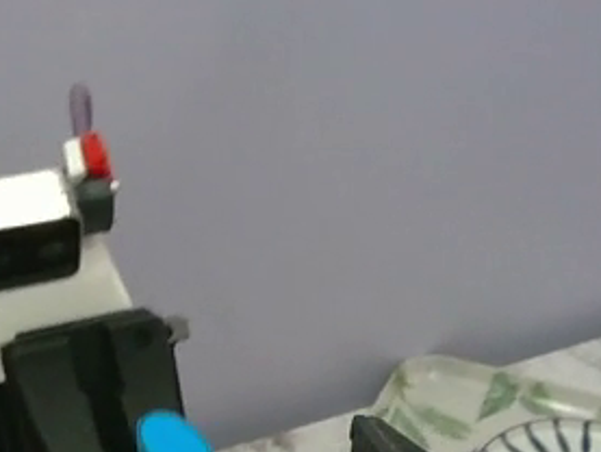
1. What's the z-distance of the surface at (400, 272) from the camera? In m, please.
From the viewpoint of this photo, the surface at (400, 272) is 0.909 m away.
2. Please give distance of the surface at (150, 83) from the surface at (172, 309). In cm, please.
distance from the surface at (150, 83) to the surface at (172, 309) is roughly 22.9 cm
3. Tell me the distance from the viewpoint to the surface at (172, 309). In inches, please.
The camera sees the surface at (172, 309) at a depth of 32.6 in.
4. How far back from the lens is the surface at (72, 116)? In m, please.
From the lens, the surface at (72, 116) is about 0.694 m away.
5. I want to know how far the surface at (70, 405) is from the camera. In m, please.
The surface at (70, 405) has a depth from the camera of 0.291 m.
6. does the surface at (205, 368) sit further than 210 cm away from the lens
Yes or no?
No
